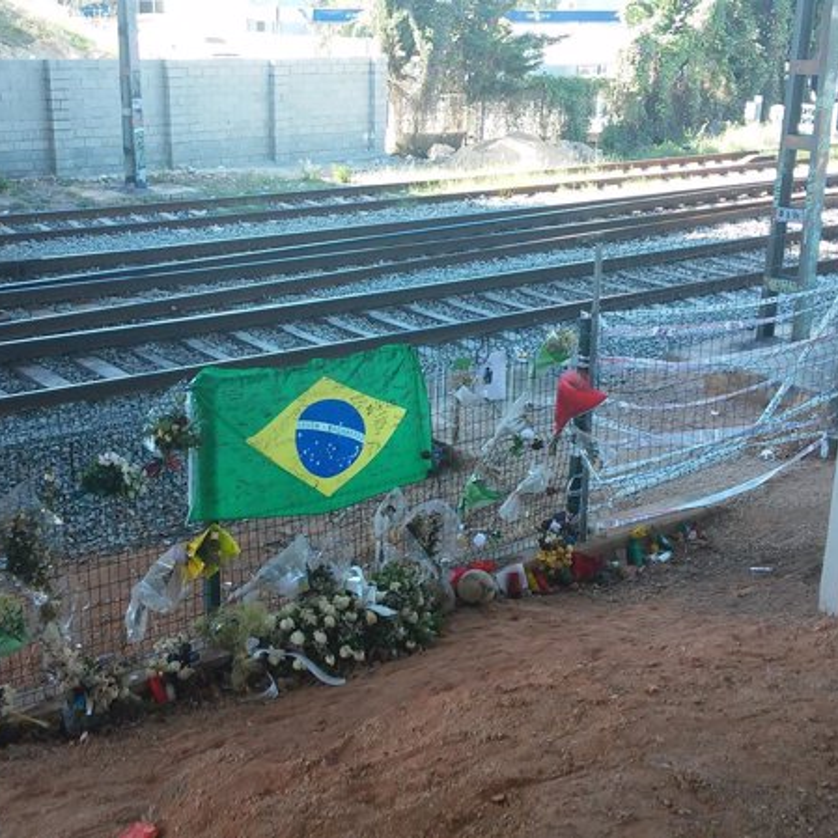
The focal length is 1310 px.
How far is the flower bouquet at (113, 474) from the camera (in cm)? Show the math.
Endpoints: (80, 477), (146, 476)
Actual span ≈ 35.1 cm
Apparent span = √((146 - 80)² + (477 - 476)²) = 66 px
Distance = focal length × actual span / apparent span = 1310 × 35.1 / 66 = 696.7 cm
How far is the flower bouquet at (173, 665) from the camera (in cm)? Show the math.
Endpoints: (179, 634), (161, 704)
Actual span ≈ 38.3 cm
Apparent span = √((179 - 161)² + (704 - 634)²) = 72 px
Distance = focal length × actual span / apparent span = 1310 × 38.3 / 72 = 696.8 cm
